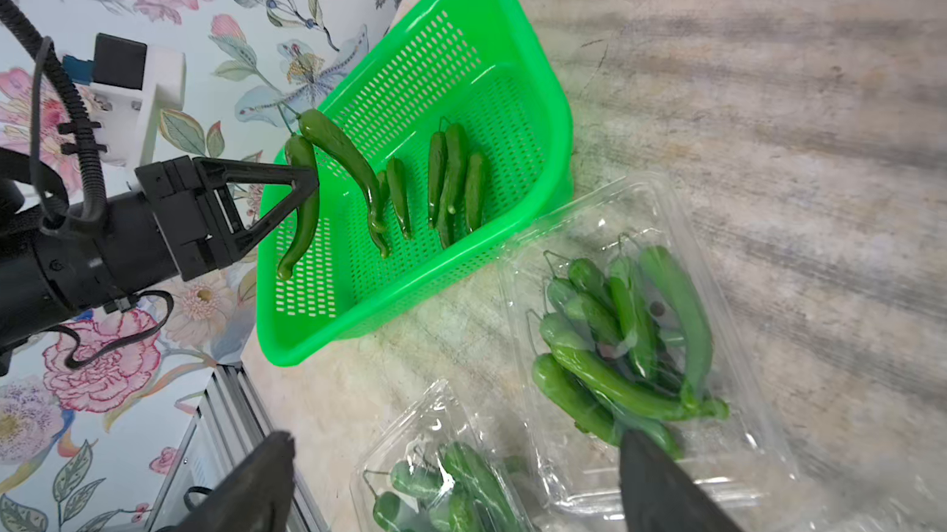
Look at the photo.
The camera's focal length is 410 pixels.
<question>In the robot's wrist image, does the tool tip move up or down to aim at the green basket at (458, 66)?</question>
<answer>up</answer>
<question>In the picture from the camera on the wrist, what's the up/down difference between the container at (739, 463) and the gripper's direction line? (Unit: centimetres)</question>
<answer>down by 13.7</answer>
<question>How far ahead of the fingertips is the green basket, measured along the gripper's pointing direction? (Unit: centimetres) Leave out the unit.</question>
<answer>41.2</answer>
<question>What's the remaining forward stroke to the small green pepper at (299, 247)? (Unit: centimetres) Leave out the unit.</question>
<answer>27.8</answer>
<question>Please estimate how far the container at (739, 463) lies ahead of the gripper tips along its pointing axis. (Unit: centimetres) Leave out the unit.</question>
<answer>9.8</answer>
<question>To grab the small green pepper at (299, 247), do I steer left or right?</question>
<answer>left</answer>
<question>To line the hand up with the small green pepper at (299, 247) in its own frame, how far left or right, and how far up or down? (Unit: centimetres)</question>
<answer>left by 15.0 and down by 10.2</answer>
